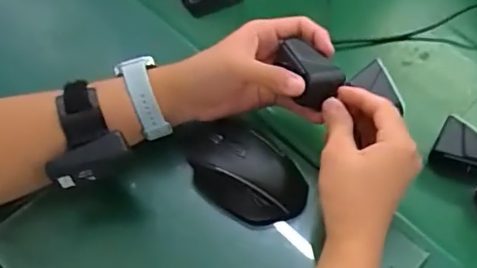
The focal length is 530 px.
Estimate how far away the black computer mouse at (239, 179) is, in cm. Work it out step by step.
Endpoints: (188, 132), (299, 215)
Physical size ≈ 12.9 cm
Size in the image = √((299 − 188)² + (215 − 132)²) = 139 px
Depth = focal length × physical size ÷ size in the image = 530 × 12.9 ÷ 139 = 49.2 cm
